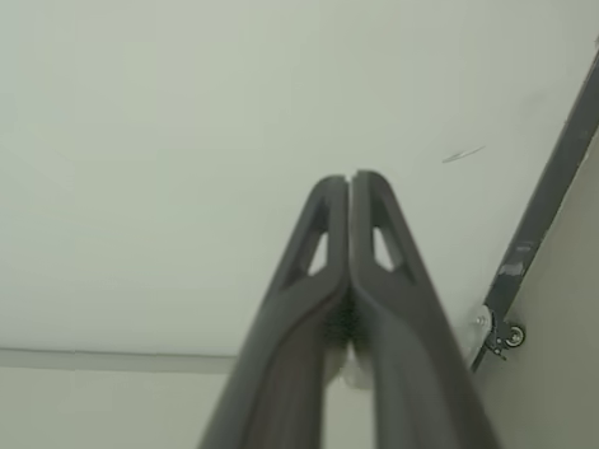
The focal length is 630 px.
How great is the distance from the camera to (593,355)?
728 mm

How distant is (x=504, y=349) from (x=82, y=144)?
2.110 feet

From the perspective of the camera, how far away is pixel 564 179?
0.786 metres

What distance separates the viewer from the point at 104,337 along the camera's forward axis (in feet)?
3.374

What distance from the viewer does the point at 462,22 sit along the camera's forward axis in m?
0.719

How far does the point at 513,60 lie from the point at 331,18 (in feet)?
0.788

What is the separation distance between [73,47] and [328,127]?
1.042ft

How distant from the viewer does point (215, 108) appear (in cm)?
77.1

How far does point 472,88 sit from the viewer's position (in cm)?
78.8

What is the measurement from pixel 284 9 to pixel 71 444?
64.5cm

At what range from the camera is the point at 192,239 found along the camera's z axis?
0.901 metres

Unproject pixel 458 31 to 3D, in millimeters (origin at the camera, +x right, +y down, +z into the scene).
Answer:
(187, -227, 727)

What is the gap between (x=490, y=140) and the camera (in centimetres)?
85.5

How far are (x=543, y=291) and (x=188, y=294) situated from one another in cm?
49.9

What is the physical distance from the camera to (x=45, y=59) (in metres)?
0.699

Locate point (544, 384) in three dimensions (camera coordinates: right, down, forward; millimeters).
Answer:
(314, 205, 823)

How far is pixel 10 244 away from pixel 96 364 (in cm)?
22.8

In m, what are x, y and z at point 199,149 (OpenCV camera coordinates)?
(-0.128, -0.096, 0.812)
